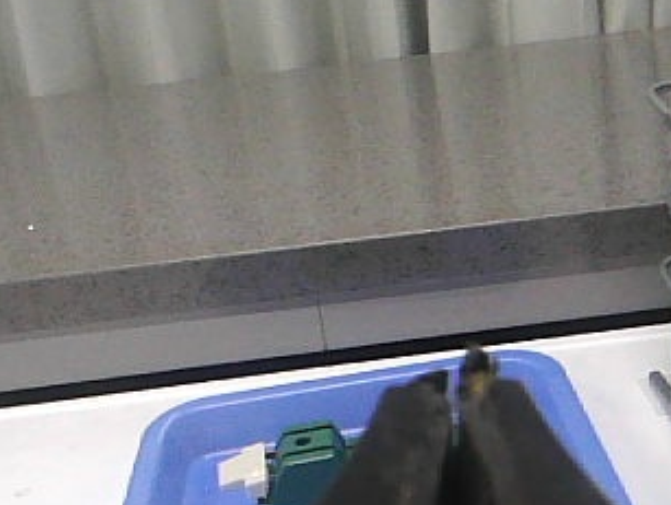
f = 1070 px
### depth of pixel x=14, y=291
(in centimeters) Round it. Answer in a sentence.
The distance from the camera to pixel x=14, y=291 is 77 centimeters.

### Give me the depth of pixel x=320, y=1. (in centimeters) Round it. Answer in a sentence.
The z-distance from the camera to pixel x=320, y=1 is 130 centimeters.

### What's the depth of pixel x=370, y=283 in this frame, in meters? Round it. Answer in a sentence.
Pixel x=370, y=283 is at a depth of 0.76 meters.

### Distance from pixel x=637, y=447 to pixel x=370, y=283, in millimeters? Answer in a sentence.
Between pixel x=370, y=283 and pixel x=637, y=447, the distance is 224 millimeters.

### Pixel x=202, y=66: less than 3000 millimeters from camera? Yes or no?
yes

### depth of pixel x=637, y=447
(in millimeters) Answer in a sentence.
From the lens, pixel x=637, y=447 is about 629 millimeters away.

